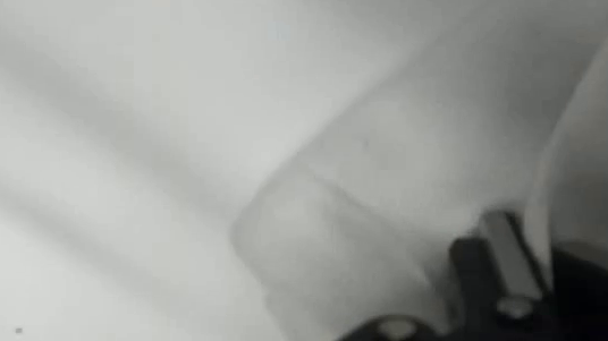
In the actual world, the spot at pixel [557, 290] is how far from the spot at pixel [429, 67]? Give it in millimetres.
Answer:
51
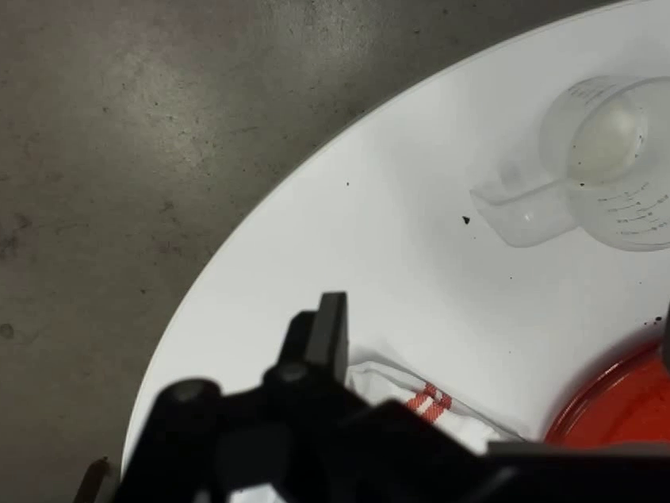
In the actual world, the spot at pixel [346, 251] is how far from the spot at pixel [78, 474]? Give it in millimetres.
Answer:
1332
